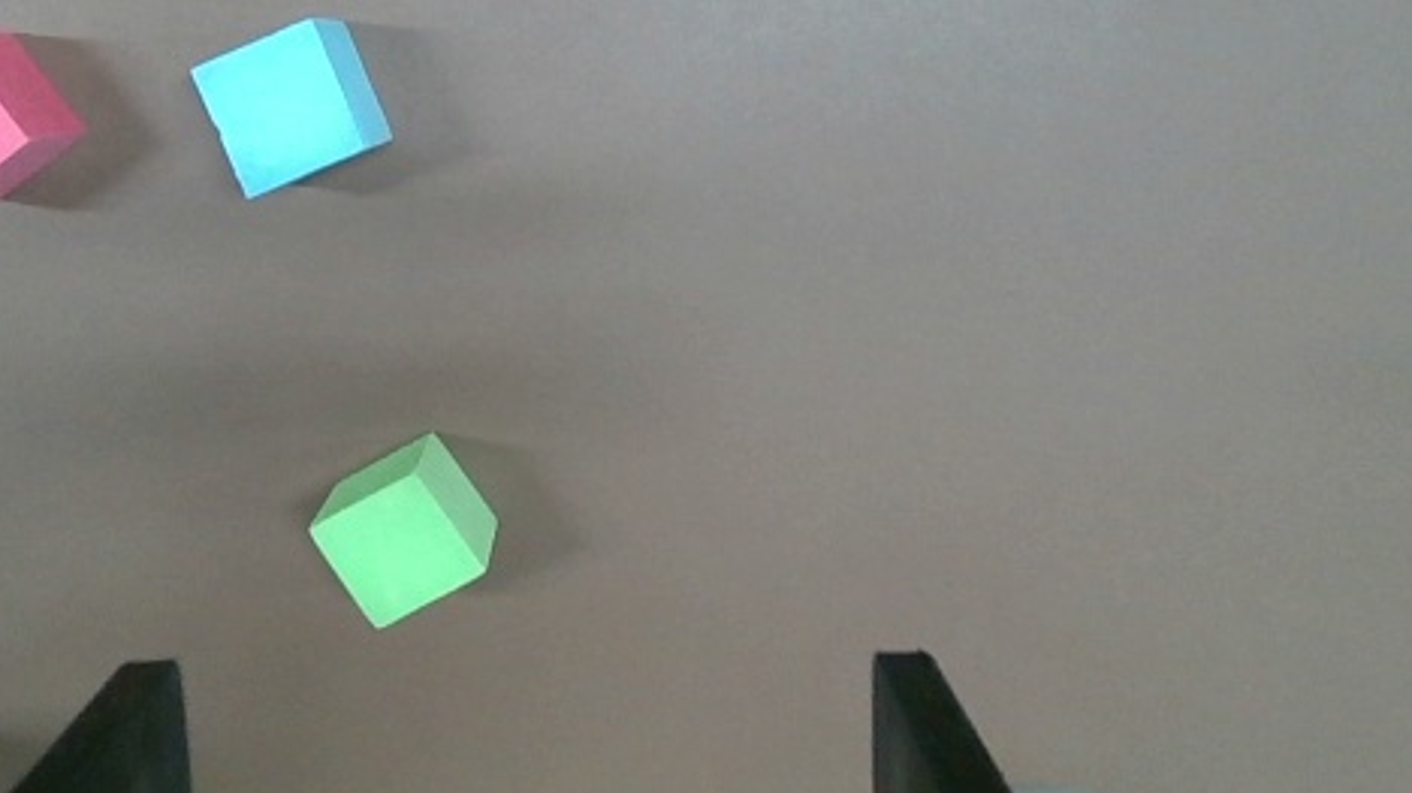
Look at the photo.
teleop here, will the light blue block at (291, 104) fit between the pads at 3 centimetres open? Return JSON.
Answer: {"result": false}
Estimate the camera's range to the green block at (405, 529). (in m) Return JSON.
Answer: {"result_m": 0.532}
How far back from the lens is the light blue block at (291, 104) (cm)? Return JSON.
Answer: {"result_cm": 50.1}
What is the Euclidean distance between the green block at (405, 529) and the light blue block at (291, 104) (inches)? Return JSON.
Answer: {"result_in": 7.8}
